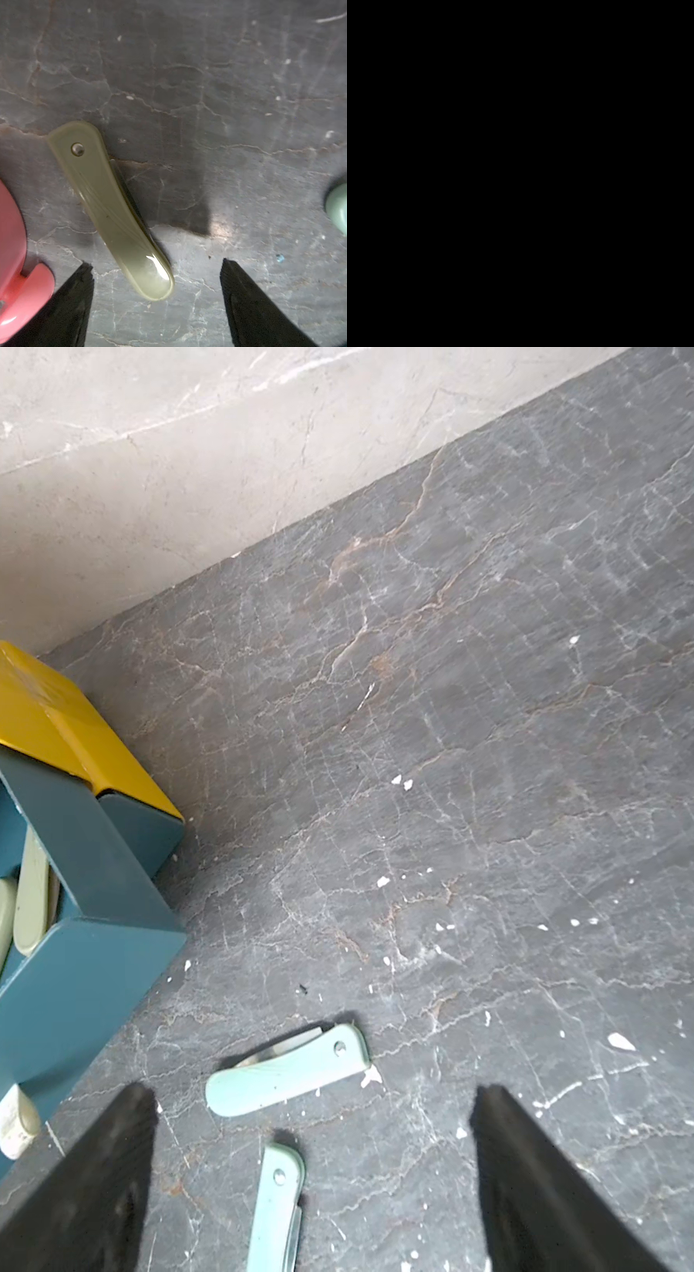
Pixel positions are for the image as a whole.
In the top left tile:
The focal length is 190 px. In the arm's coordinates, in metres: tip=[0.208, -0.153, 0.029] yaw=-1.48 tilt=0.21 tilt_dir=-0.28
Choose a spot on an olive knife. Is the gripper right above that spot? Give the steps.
Olive knife: pixel (110, 207)
Where the gripper would land: (156, 263)
Offset right in the picture ≈ -0.022 m
Offset up in the picture ≈ 0.032 m
Picture right, in the arm's axes = (cos(yaw), sin(yaw)) = (cos(-1.48), sin(-1.48)) = (0.091, -0.996)
Picture up, in the arm's axes = (-sin(yaw), cos(yaw)) = (0.996, 0.091)
Move = offset right × picture right + offset up × picture up = -0.022 × (0.091, -0.996) + 0.032 × (0.996, 0.091) = (0.030, 0.025) m
Goal = tip + move = (0.208, -0.153) + (0.030, 0.025) = (0.238, -0.128) m
Length of the move = √(0.030² + 0.025²) = 0.039 m
Lined up (within 0.02 m)? 0.039 ≥ 0.02, so no
